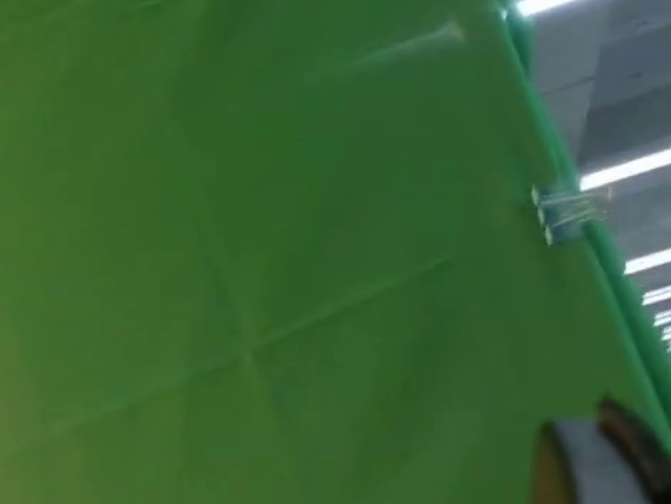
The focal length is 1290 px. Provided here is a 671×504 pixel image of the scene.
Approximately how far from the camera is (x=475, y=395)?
0.686m

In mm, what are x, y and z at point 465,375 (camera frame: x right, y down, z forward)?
(67, 64, 688)

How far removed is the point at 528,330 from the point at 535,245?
0.146 feet

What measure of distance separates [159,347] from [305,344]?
0.078 meters

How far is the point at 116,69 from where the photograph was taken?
707 mm

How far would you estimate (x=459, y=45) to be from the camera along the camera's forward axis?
70.8cm

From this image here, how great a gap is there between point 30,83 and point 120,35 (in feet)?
0.187

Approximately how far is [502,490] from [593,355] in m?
0.083

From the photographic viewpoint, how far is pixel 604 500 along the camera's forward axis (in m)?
0.100

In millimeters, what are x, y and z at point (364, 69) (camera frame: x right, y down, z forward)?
(16, -100, 711)

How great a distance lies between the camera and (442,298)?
0.694 m

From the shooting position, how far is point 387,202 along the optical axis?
701 millimetres

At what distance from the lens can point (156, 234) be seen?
69.7 centimetres

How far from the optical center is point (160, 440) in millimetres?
685

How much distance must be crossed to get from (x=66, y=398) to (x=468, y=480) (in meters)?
0.215

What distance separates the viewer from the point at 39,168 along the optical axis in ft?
2.303

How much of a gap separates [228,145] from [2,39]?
0.142 meters

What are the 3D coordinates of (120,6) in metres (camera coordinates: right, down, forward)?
(-0.120, -0.137, 0.713)
